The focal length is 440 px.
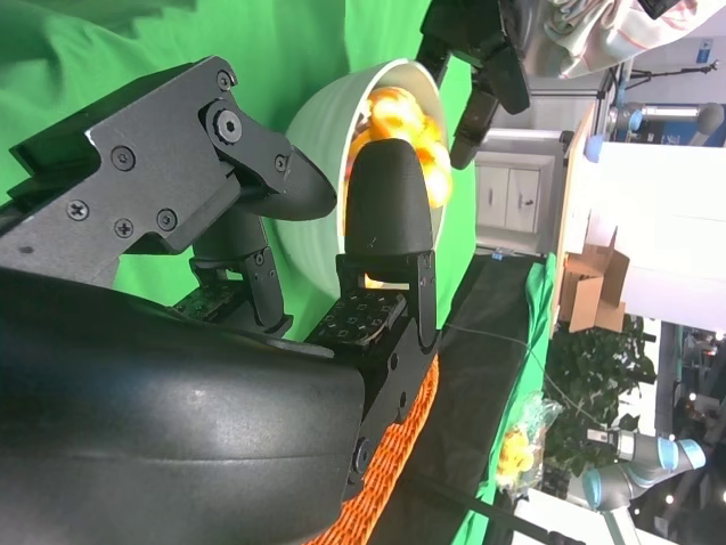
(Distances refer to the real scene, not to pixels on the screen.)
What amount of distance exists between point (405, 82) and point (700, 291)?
9.237 feet

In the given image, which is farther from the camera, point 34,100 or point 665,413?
point 665,413

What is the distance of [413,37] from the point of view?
1.655ft

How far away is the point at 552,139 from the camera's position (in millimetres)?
2190

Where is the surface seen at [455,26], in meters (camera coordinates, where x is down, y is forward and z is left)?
(-0.186, 0.331, -0.070)

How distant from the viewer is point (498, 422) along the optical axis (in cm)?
102.2

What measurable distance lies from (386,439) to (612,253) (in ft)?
7.711

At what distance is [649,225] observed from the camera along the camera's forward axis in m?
2.392

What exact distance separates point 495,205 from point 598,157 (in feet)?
1.893

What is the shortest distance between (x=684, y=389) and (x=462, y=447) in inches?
202.54

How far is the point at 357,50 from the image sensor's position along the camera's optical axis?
0.415 m

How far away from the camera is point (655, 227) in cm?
238.2

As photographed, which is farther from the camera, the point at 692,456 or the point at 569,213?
the point at 569,213

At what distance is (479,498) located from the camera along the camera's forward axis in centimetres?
87.0

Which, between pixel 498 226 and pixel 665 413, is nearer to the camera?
pixel 498 226

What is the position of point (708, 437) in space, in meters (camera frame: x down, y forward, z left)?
(1.786, 4.701, -3.741)

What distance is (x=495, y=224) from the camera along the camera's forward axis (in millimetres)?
2490

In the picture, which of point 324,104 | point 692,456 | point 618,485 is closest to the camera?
point 324,104

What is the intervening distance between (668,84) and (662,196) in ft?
6.158

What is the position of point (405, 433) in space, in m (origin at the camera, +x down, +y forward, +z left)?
(0.186, 0.511, -0.049)

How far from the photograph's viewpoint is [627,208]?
241.4 cm

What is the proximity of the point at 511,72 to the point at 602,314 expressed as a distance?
2564 mm

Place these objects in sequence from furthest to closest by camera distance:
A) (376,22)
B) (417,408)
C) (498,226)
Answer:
(498,226)
(417,408)
(376,22)
